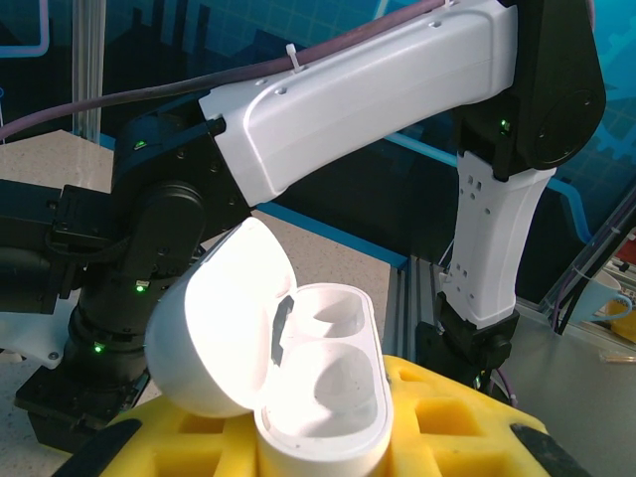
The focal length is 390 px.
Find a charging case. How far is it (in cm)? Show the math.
Position in the image: (241, 342)
Opposite edges: (183, 276), (387, 445)
Size in the image = √((387 - 183)² + (445 - 276)²) = 265 px
True size ≈ 4.1 cm
Depth = focal length · true size / size in the image = 390 · 4.1 / 265 = 6.0 cm
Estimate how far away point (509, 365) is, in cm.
60.3
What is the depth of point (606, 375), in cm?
66.0
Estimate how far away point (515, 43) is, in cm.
22.2
